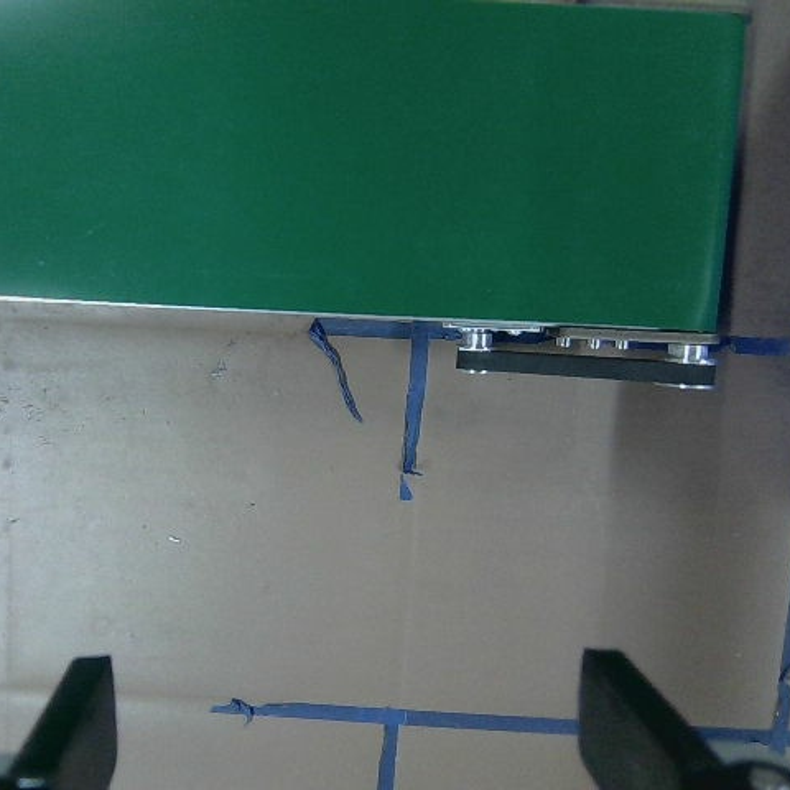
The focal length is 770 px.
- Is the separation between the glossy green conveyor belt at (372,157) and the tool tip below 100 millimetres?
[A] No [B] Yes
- [A] No
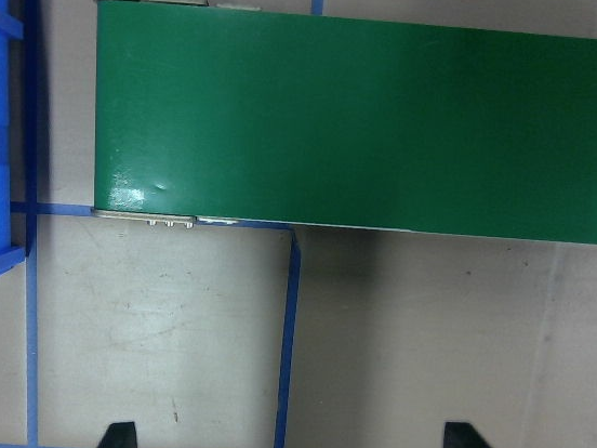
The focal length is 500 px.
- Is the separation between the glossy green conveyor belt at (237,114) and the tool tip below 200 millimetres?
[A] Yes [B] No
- [B] No
